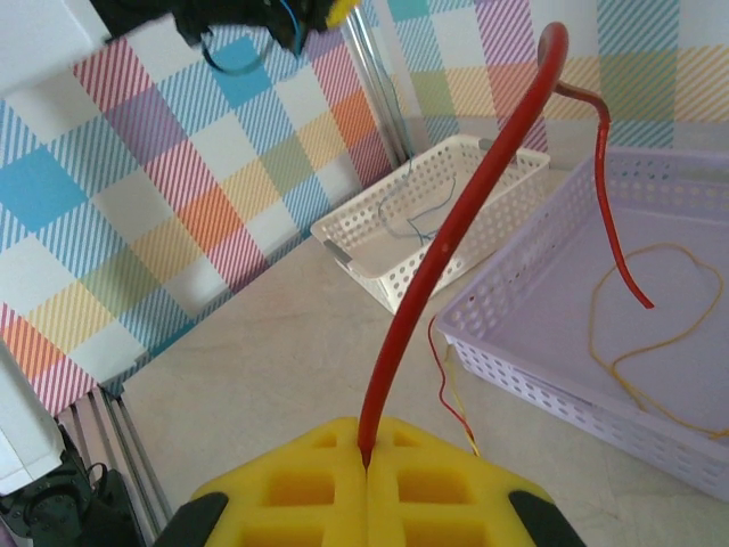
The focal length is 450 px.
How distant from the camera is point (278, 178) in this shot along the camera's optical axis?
32.63 inches

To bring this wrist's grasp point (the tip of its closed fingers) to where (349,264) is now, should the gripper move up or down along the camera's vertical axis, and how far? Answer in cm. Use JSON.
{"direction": "up", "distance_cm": 4.8}

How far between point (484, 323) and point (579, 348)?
9.6 centimetres

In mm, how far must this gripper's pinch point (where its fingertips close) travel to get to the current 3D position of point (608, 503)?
342

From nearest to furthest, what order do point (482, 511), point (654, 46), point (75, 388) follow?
point (482, 511), point (654, 46), point (75, 388)

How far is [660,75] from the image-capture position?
0.528 m

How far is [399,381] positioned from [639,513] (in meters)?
0.247

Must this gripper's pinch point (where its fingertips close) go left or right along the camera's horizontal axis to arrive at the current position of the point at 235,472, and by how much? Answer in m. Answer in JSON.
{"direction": "left", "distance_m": 0.021}

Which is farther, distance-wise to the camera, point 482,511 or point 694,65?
point 694,65

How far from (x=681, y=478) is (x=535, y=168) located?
14.86 inches

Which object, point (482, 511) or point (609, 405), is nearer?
point (482, 511)

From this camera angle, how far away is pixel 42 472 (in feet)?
1.302

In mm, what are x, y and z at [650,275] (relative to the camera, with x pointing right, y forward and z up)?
(316, 480, 0)

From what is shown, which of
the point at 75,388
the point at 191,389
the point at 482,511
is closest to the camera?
the point at 482,511

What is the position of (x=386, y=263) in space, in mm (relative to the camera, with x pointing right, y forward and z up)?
(42, 677, 17)

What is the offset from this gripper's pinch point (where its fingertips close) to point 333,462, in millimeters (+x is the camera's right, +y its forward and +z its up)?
(-6, -20, 5)

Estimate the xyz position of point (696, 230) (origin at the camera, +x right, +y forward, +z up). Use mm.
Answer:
(382, 502, 50)

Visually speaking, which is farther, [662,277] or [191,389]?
[191,389]

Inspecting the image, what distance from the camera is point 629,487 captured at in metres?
0.343

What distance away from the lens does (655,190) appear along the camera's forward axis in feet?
1.742

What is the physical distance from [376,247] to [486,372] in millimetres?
329

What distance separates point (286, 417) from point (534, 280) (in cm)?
33.5

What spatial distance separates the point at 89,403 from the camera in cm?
70.0

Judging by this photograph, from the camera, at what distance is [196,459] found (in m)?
0.531

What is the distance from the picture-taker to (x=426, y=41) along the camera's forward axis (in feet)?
2.463

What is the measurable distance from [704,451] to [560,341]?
0.641ft

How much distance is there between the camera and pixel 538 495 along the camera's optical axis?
6.3 centimetres
